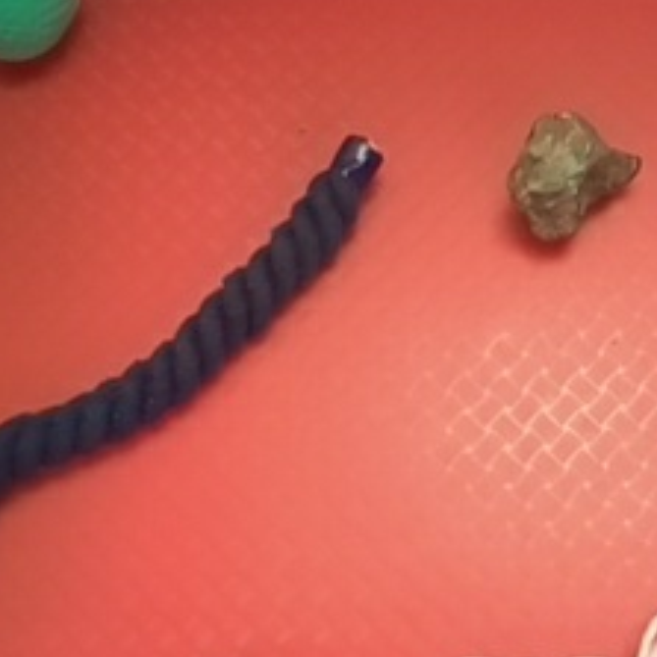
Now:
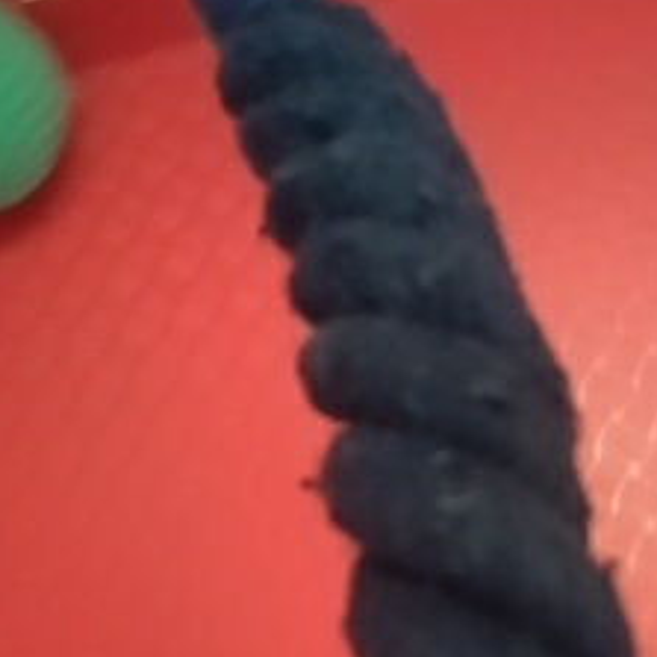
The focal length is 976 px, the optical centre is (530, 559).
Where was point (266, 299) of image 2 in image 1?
[161, 150]
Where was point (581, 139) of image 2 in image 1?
[388, 93]
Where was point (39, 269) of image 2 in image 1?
[34, 103]
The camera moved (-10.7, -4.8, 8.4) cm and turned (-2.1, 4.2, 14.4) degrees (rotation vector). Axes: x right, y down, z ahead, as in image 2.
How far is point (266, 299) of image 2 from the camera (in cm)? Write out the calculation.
Same point in image 1: (161, 150)
Lens distortion: too large to triangulate
Estimated depth ~ 18.4 cm
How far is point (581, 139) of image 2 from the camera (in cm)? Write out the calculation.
Same point in image 1: (388, 93)
Lens distortion: too large to triangulate
Estimated depth ~ 19.0 cm
